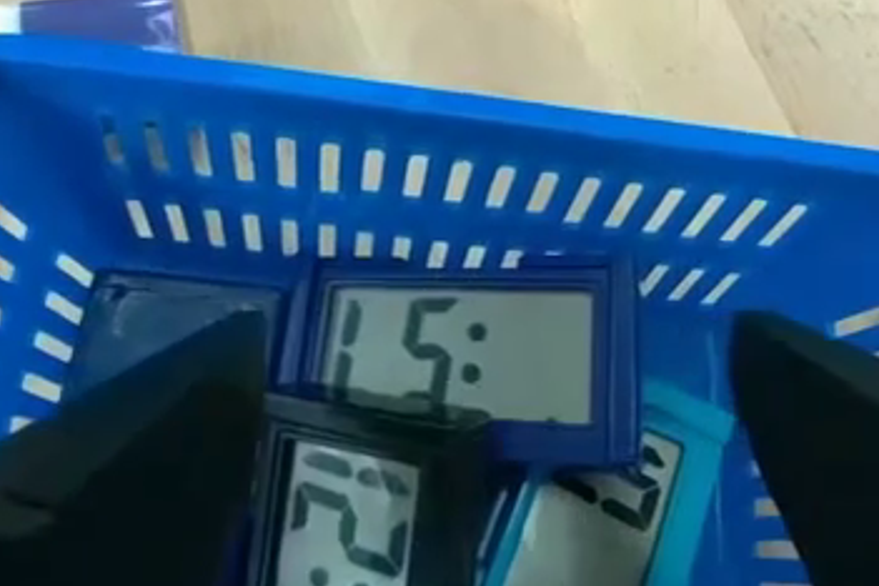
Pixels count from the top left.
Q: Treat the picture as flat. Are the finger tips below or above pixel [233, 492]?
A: Above.
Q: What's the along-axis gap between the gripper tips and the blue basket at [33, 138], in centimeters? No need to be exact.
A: Roughly 2 centimeters.
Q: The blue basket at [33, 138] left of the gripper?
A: Yep.
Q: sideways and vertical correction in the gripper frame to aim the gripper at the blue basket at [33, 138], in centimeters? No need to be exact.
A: Left 7 centimeters, up 2 centimeters.
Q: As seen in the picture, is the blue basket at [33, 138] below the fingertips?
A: Nope.
